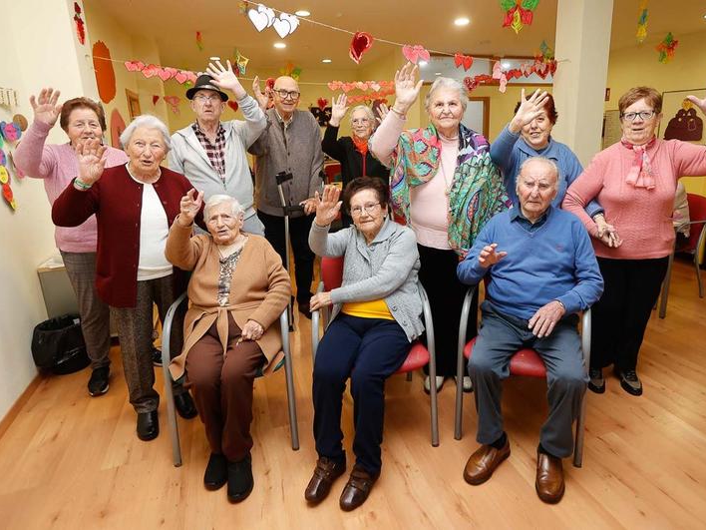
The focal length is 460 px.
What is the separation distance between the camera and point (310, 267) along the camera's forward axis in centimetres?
333

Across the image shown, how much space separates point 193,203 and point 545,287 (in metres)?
1.43

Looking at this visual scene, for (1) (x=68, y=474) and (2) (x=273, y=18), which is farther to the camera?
(2) (x=273, y=18)

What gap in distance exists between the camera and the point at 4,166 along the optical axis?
2.51 metres

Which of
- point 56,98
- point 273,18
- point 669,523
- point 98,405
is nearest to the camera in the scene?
point 669,523

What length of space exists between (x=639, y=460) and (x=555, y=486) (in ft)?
1.56

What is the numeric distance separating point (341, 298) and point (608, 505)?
1258 mm

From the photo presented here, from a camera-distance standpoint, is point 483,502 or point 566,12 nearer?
point 483,502

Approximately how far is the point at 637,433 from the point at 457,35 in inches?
239

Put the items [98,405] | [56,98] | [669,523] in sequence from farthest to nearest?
[98,405], [56,98], [669,523]

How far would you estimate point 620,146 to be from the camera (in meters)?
2.15

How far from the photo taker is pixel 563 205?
223 cm

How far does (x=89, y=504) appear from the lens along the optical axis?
70.4 inches

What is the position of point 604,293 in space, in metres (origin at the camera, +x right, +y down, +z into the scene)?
(1.26, 0.14, 2.29)

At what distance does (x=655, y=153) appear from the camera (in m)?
2.09

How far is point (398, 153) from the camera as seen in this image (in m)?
2.11

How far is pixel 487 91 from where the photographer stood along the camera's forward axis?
343 inches

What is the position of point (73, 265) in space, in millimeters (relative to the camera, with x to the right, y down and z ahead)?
(-1423, 5, 2366)

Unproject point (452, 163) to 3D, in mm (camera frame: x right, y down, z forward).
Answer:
(446, -457, 2069)

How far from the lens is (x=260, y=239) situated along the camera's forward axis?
207 cm

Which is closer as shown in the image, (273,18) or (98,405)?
(98,405)

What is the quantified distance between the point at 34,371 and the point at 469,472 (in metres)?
2.44

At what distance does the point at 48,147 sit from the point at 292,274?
251 cm
